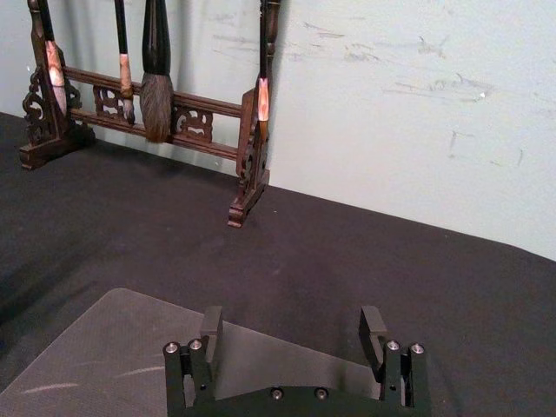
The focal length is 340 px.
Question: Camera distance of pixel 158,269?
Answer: The range from the camera to pixel 158,269 is 27.8 centimeters.

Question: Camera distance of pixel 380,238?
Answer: The range from the camera to pixel 380,238 is 34.9 centimeters.

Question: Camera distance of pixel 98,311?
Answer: The range from the camera to pixel 98,311 is 23.5 centimeters.

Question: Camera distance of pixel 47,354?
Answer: The range from the camera to pixel 47,354 is 20.4 centimeters.

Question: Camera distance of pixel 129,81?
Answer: The range from the camera to pixel 129,81 is 33.9 centimeters.

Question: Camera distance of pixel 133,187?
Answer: The range from the camera to pixel 133,187 is 37.8 centimeters.

